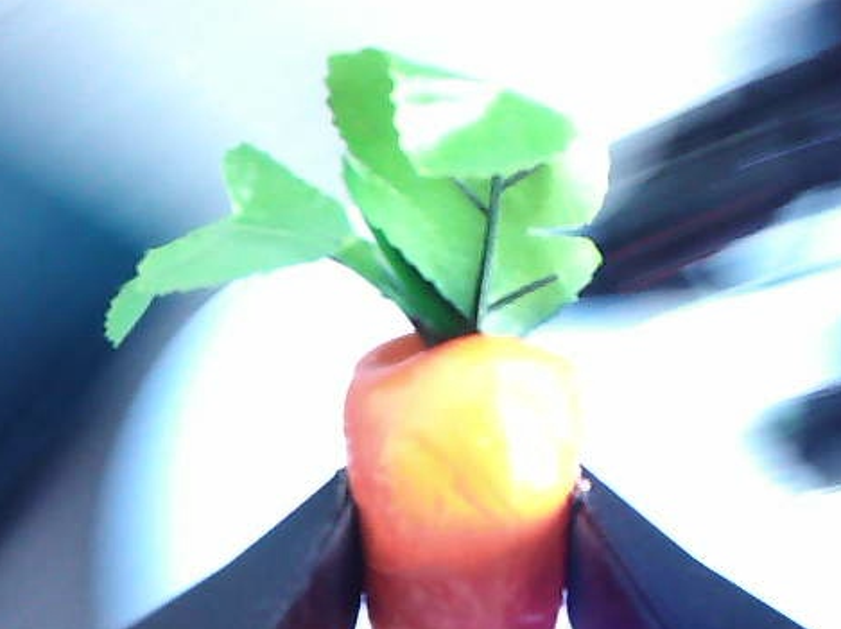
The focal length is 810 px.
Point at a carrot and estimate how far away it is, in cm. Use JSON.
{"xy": [461, 434], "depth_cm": 10.7}
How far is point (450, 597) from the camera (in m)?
0.112
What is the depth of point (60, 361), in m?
0.353
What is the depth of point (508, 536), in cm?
10.2
